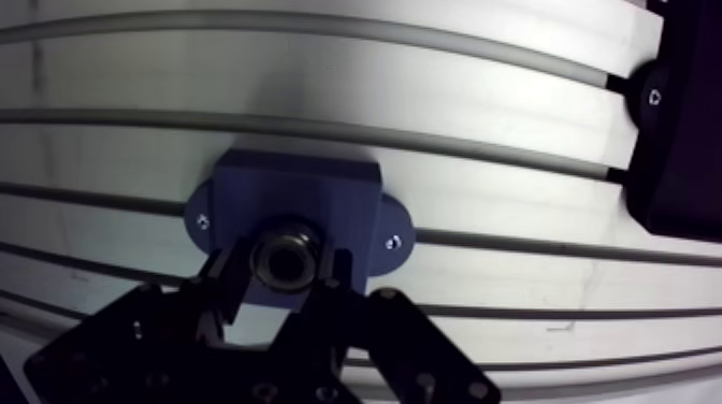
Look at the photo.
### how far apart the spot at x=170, y=181 and the spot at x=222, y=231
Give it in metres. Tell me briefly.
Around 0.047 m.

### Depth reading at the spot at x=228, y=74 in metres? Tell me briefly.
Depth: 0.178 m.

### What's the distance from my viewpoint to the spot at x=348, y=19 in metres? Tell me briefly.
Maybe 0.173 m.

### I need to know which is nearer the camera, the spot at x=222, y=231 or the spot at x=490, y=244. Tell me briefly.
The nearer one is the spot at x=222, y=231.

### Estimate the distance between the camera and the spot at x=170, y=181. Give it in metres. Tell me briefly.
Roughly 0.202 m.

### Need the farther of the spot at x=548, y=273 and the spot at x=511, y=54 from the camera. Tell me briefly.
The spot at x=548, y=273 is further.

### Measure how far the spot at x=228, y=74 and the spot at x=348, y=19 are from each other. Give it in metres. Tell me briefly.
It's about 0.061 m.

### How far apart, point to point, are the spot at x=490, y=244 and the spot at x=548, y=273 in metres? Tell me briefly.
~0.045 m

